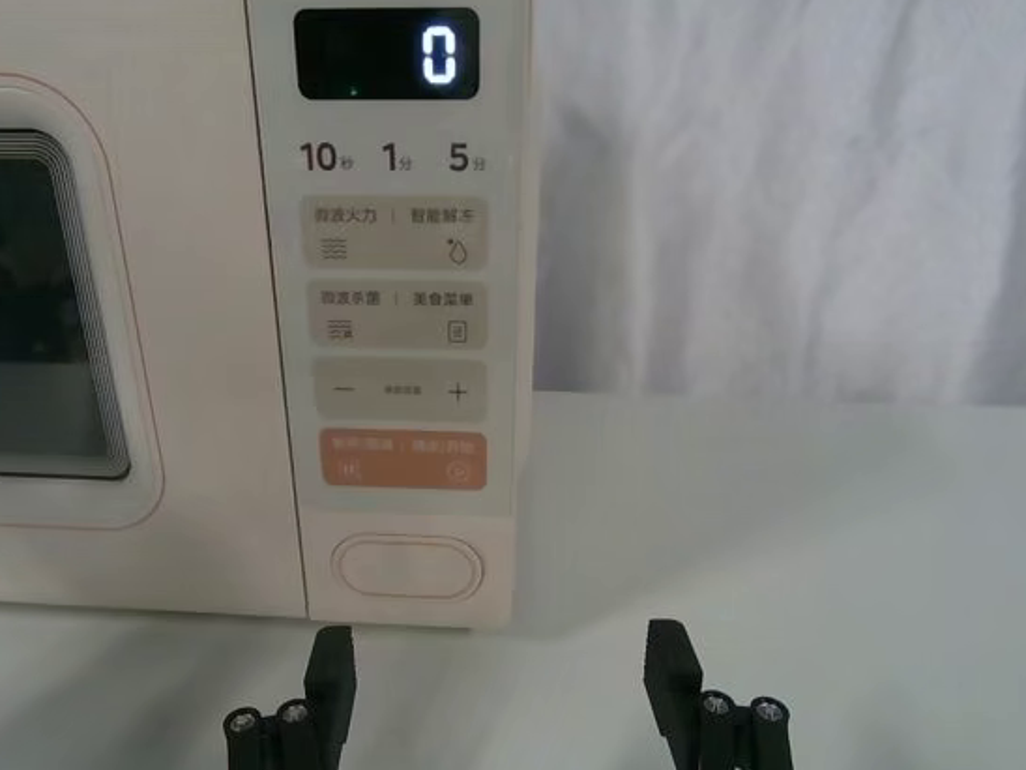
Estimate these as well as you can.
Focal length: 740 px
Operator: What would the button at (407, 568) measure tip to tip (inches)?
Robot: Maybe 2.2 inches.
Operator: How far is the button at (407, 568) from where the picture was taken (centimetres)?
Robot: Estimated at 27.8 centimetres.
